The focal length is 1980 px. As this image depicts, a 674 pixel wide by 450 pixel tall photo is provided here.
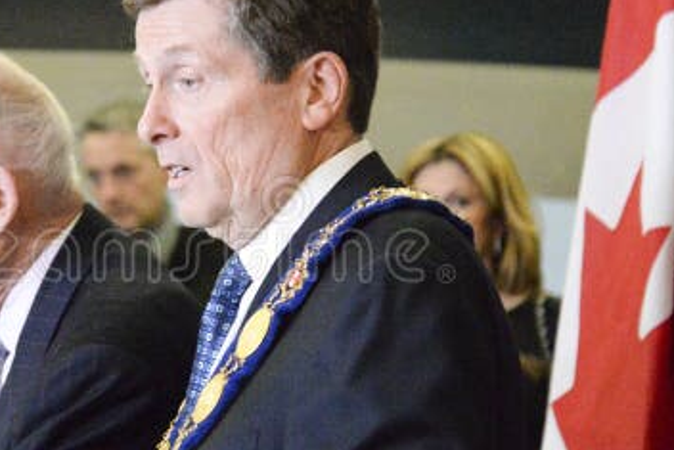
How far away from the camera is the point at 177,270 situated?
4524mm

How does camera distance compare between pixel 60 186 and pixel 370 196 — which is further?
pixel 60 186

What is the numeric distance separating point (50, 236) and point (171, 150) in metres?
0.50

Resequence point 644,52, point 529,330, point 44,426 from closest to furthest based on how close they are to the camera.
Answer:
point 44,426 → point 644,52 → point 529,330

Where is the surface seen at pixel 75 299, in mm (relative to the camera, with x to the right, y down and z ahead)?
(-299, 86, 2256)

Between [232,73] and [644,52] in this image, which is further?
[644,52]

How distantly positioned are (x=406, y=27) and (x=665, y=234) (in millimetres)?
2785

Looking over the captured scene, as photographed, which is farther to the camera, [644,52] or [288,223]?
[644,52]

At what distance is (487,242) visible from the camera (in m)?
3.97

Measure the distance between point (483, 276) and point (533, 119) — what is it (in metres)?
3.59

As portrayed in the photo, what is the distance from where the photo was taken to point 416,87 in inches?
206

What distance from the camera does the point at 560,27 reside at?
530 cm

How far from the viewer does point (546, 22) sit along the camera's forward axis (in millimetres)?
5306

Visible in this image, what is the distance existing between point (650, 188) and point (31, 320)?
83cm

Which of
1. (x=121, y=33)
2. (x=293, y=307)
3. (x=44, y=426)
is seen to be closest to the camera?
(x=293, y=307)

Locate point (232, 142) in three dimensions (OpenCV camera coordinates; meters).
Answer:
(-0.10, -0.08, 1.87)

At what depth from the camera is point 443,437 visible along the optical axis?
161 centimetres

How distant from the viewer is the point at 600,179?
2.69 m

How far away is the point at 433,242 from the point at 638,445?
33.4 inches

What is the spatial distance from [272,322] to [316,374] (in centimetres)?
10

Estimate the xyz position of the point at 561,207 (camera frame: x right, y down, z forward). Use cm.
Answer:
(59, -5, 528)

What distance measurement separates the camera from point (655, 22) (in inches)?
104

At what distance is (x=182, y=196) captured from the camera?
1.92 meters
